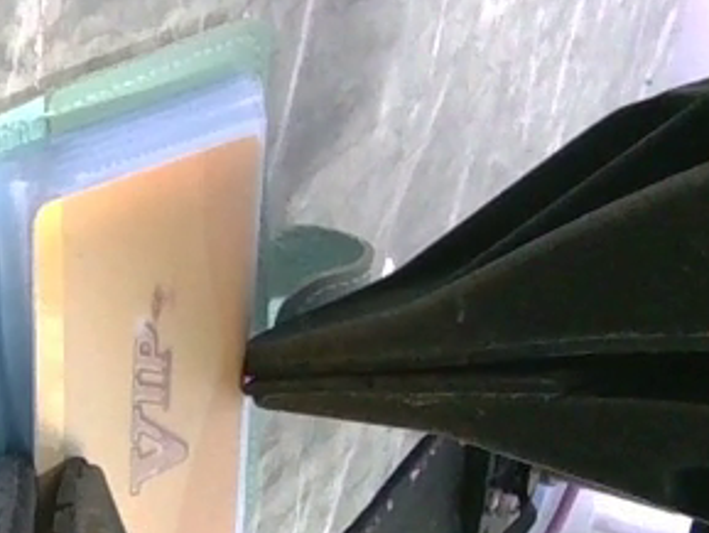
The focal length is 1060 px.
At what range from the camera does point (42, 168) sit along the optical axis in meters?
0.14

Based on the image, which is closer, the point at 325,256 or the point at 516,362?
the point at 516,362

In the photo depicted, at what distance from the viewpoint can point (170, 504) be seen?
172 mm

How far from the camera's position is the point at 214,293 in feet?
0.57

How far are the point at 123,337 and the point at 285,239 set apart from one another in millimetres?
65

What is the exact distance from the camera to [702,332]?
0.13 meters

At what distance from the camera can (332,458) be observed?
27.6 centimetres

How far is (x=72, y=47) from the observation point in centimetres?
14.3

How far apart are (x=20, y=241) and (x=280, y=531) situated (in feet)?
0.47

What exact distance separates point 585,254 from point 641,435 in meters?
0.02

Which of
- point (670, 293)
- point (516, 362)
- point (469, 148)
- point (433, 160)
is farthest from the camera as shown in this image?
point (469, 148)

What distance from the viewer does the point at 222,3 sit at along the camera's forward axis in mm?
179

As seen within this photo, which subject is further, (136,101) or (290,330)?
(290,330)

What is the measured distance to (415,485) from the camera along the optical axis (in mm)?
350

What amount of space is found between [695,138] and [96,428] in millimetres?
94

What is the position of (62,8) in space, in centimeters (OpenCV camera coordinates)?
(-3.9, -3.4, 13.9)

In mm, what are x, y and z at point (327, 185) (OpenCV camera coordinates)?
(-7, -17, 236)

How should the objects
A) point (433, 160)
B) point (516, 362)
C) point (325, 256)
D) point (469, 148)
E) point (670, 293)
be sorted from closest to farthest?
point (670, 293), point (516, 362), point (325, 256), point (433, 160), point (469, 148)

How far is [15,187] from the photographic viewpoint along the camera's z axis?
5.12 inches

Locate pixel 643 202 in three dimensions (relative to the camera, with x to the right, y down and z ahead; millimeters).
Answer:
(31, -7, 130)

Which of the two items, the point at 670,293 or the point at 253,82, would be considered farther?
the point at 253,82

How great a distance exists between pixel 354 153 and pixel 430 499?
16.4cm

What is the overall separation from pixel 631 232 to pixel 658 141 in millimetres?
40
